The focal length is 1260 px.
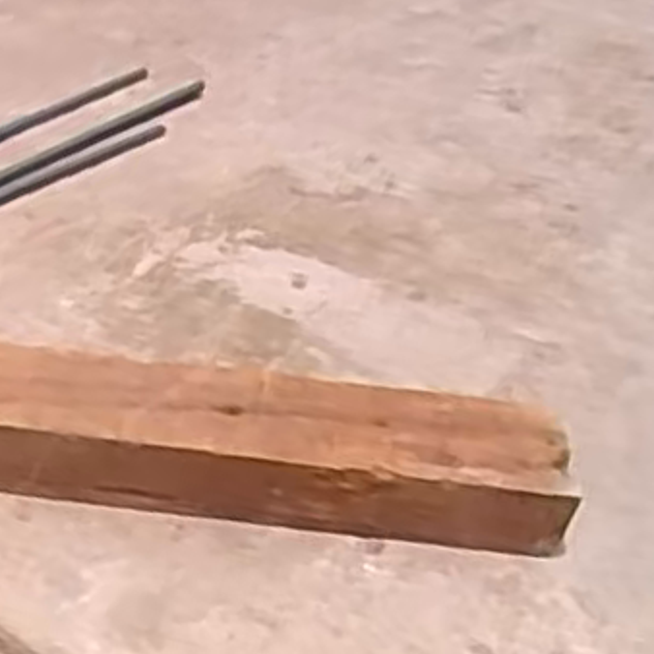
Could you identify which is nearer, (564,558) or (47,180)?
(564,558)

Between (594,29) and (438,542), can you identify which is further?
(594,29)

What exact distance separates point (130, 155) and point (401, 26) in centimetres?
43.0

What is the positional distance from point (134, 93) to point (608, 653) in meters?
0.653

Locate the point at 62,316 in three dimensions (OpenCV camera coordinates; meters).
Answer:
(-0.175, -0.007, 0.823)

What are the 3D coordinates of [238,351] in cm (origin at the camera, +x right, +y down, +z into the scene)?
(-5.8, 1.6, 82.0)

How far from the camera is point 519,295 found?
937 millimetres

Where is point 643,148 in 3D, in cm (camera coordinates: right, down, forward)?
(28.6, -16.4, 120.0)

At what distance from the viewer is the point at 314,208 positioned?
1001 mm

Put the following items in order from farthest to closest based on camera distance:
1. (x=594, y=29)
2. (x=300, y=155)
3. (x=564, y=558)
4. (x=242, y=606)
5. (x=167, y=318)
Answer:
(x=594, y=29) → (x=300, y=155) → (x=167, y=318) → (x=564, y=558) → (x=242, y=606)

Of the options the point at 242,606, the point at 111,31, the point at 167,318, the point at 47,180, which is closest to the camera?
the point at 242,606

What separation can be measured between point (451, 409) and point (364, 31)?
0.675 meters

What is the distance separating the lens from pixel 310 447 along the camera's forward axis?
0.681 meters

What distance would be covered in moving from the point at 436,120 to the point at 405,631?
0.608 m

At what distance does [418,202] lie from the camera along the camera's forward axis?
3.372 ft

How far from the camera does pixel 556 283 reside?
3.160 ft

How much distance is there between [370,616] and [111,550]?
0.140 metres

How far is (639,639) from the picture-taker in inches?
27.04

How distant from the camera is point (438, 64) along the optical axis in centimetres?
126.5

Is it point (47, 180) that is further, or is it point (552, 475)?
point (47, 180)

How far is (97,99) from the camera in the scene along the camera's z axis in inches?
42.97

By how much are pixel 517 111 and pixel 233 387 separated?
592 mm

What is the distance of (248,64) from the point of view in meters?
1.205
